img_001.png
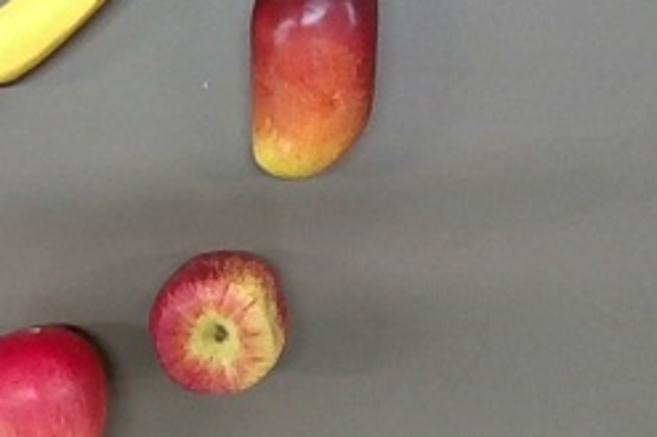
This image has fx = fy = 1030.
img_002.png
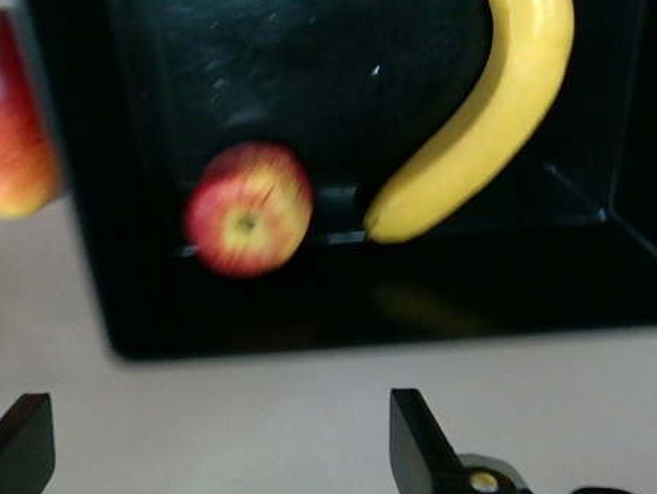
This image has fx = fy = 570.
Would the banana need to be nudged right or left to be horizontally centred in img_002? Left.
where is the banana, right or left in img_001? Left.
